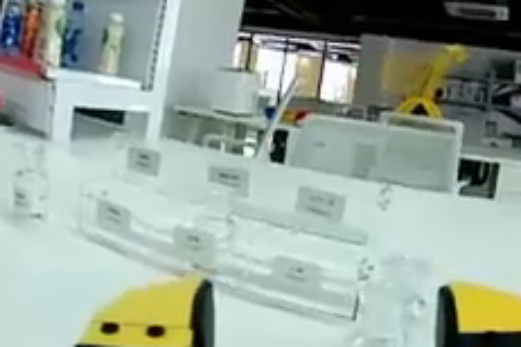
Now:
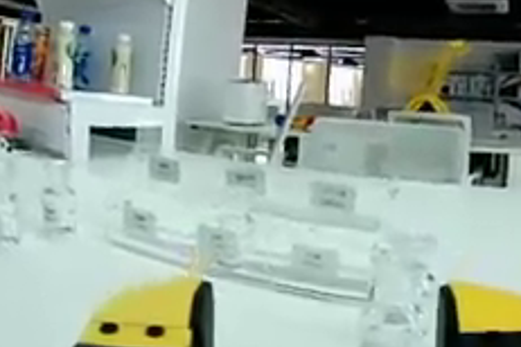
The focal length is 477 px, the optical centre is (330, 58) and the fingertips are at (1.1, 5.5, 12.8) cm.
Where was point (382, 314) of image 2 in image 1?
[366, 343]
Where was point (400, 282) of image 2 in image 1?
[388, 307]
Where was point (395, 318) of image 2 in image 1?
out of view
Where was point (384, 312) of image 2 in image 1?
[369, 340]
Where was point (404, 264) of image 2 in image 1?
[393, 287]
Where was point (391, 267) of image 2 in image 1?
[378, 289]
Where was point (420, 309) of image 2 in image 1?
[408, 338]
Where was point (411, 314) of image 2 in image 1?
[398, 343]
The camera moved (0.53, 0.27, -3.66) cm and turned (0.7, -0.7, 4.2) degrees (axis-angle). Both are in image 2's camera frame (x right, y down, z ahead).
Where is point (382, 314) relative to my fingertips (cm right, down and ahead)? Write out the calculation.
Match in image 1: (366, 343)
Lens distortion: too large to triangulate
Depth by eye ≈ 29.0 cm
Right of the camera ≈ 3.5 cm
Down from the camera ≈ 17.5 cm
Offset = (right, down, depth) - fingertips = (3.5, 17.5, 29.0) - (1.1, 5.5, 12.8) = (2.4, 12.0, 16.2) cm
Between the fingers? no
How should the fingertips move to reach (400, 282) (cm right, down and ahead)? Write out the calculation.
Match in image 1: (388, 307)
Lens distortion: too large to triangulate
Depth by eye ≈ 30.3 cm
Right of the camera ≈ 4.9 cm
Down from the camera ≈ 15.6 cm
Offset = (right, down, depth) - fingertips = (4.9, 15.6, 30.3) - (1.1, 5.5, 12.8) = (3.8, 10.1, 17.5) cm
Between the fingers? no
